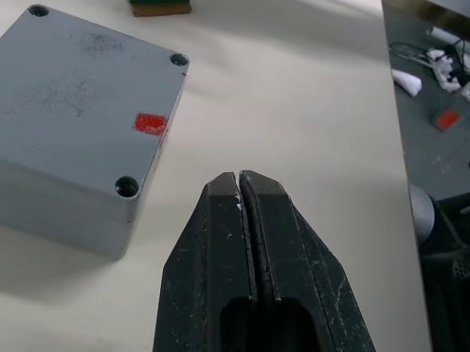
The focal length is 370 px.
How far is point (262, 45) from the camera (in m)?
0.267
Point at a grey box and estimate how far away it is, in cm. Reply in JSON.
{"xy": [45, 140], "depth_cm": 11.5}
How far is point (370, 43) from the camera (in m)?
0.313
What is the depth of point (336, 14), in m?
0.326
